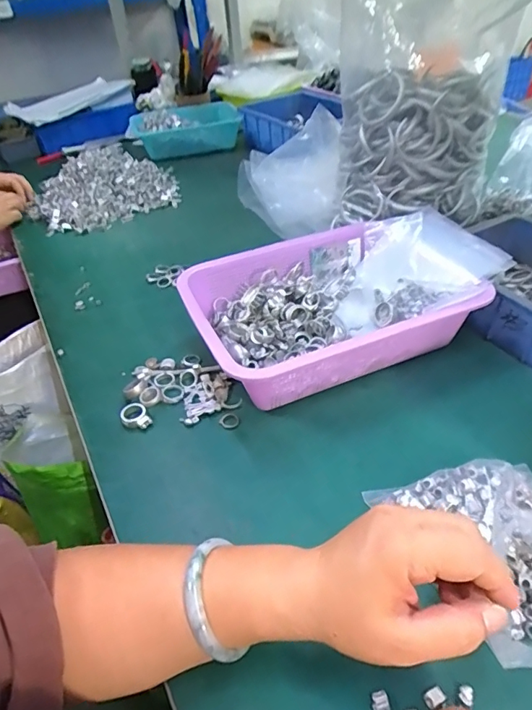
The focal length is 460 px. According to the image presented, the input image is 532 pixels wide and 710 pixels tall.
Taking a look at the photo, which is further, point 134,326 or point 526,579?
point 134,326

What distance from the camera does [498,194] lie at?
2.294 feet

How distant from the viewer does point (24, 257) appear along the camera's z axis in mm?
757

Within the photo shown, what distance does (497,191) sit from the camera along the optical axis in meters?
0.700

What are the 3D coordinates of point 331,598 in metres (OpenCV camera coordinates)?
(0.034, 0.125, 0.237)

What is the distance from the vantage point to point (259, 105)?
1.153 meters

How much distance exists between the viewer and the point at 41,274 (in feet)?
2.363

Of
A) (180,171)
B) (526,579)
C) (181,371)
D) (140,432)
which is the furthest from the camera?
(180,171)

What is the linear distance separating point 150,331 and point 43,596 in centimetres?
37.4

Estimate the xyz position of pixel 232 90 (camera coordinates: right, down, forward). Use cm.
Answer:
(-10.0, -78.9, 137.7)

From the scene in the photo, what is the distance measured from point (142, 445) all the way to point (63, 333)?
23.8 centimetres

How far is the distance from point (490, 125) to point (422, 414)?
0.396m

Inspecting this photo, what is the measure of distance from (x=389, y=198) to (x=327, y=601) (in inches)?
21.12

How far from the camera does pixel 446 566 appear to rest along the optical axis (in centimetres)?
22.6

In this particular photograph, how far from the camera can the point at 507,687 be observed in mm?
284

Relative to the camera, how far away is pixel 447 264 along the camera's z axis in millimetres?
527

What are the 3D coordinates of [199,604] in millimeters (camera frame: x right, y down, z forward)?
(-38, 143, 263)

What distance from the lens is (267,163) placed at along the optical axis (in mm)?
843

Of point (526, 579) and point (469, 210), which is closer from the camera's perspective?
point (526, 579)

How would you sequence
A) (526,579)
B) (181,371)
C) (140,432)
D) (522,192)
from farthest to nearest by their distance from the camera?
(522,192), (181,371), (140,432), (526,579)

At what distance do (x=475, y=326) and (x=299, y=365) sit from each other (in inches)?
9.92

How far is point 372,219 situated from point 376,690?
1.773 feet
